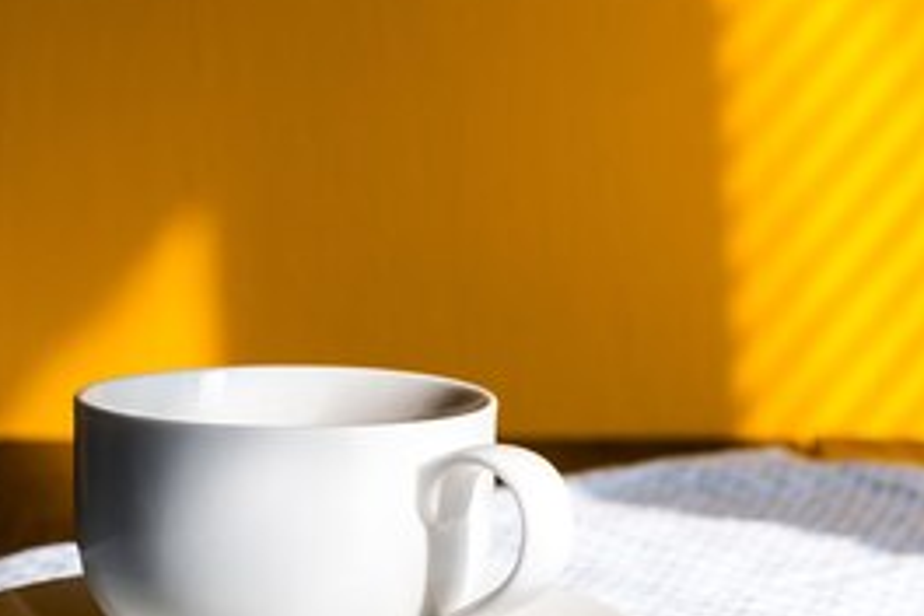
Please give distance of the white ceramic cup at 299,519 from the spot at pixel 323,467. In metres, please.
I get 0.012 m.
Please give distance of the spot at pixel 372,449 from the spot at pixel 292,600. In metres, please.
I get 0.036 m.
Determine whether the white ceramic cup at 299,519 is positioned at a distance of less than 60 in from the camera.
Yes.
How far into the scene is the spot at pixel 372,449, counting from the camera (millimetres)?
Roughly 862 mm from the viewpoint.
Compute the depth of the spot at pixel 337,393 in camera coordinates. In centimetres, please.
I'd estimate 93.5 cm.
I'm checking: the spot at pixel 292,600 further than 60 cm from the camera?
Yes.
